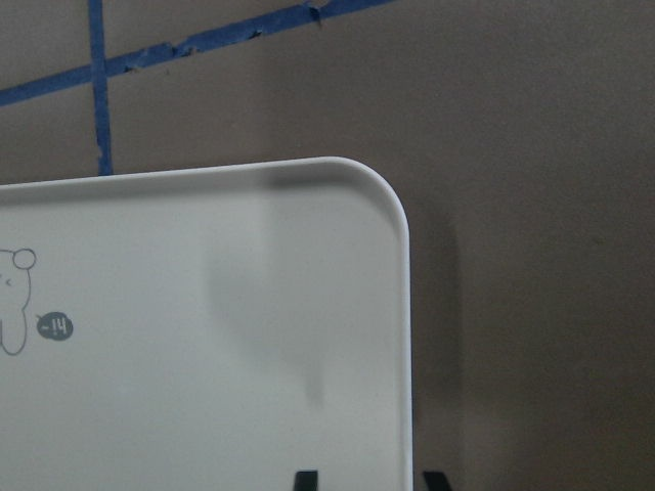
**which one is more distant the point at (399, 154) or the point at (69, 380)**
point at (69, 380)

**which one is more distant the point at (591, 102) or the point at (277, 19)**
point at (277, 19)

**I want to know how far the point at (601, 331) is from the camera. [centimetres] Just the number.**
17.3

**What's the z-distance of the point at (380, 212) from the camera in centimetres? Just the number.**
19.7

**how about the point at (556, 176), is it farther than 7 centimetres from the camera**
Yes

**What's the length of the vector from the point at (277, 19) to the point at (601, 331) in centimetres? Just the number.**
19.0

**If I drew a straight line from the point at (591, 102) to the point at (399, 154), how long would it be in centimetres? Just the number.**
7.3

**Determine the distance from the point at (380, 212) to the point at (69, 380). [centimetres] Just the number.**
19.8

